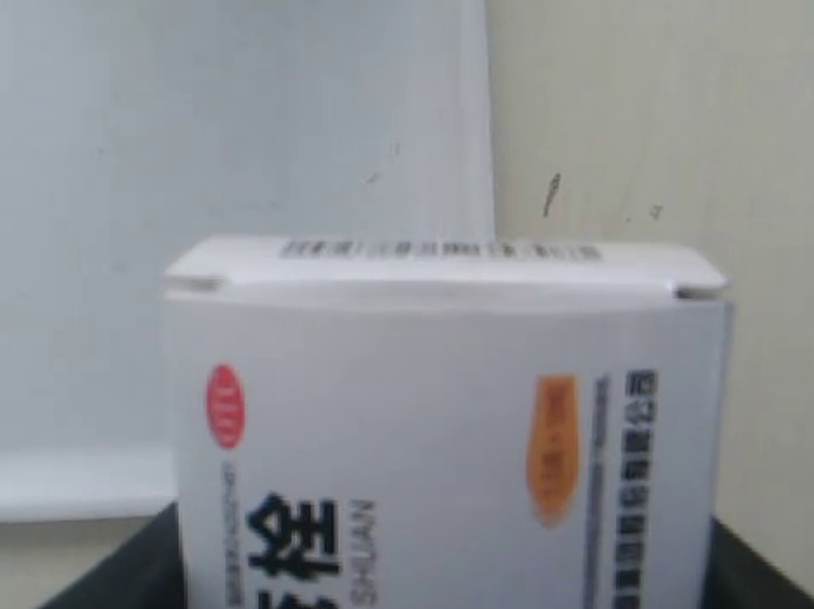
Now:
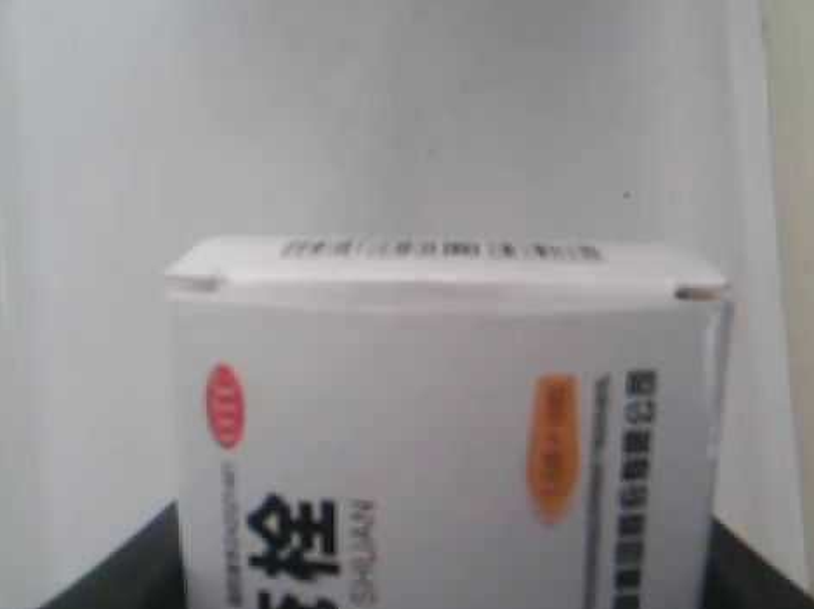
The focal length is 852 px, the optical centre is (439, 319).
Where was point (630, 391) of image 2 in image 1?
moved
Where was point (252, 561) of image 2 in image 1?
moved
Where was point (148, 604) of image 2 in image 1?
on the gripper
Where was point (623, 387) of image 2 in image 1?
moved
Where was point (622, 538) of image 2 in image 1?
moved
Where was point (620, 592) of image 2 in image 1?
moved
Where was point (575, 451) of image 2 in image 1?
moved
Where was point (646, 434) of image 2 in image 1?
moved
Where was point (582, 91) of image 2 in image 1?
out of view
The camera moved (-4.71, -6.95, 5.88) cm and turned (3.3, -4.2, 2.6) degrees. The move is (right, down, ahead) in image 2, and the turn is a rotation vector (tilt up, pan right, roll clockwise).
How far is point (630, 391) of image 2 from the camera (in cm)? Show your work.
Match in image 1: it moved, so can't triangulate
Depth: about 9.1 cm
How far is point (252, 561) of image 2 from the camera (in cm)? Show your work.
Match in image 1: it moved, so can't triangulate
Depth: about 9.5 cm
